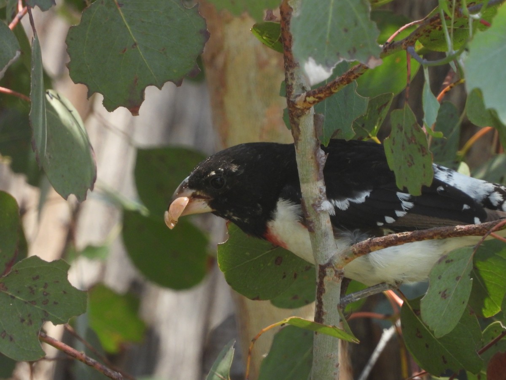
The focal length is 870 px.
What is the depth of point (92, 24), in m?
0.36
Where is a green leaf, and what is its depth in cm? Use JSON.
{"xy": [38, 103], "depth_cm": 34.3}
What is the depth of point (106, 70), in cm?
36.0
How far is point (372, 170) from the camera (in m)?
0.45
